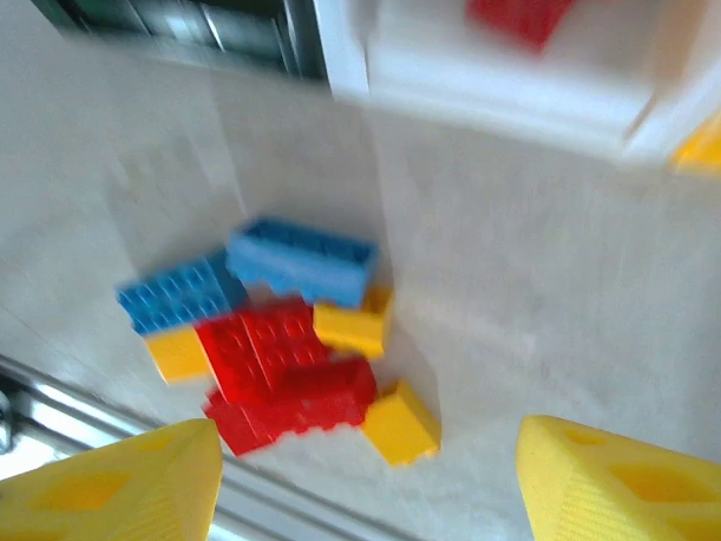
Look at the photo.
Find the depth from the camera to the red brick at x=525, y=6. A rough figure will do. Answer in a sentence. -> The camera sees the red brick at x=525, y=6 at a depth of 16 cm.
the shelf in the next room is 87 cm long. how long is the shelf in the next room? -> the shelf in the next room is 87 cm long.
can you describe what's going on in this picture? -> a bunch of colorful toy bricks is piled together on a pale, greyish surface. two yellow gripper fingers poke in from the bottom corners, and there's a white container-like thing at the top. the whole shot is a bit blurry.
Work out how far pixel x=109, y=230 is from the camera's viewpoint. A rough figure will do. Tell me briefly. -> Looking through the camera, pixel x=109, y=230 is about 26 cm away.
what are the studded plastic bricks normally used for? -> they're normally snapped together to build toys and models.
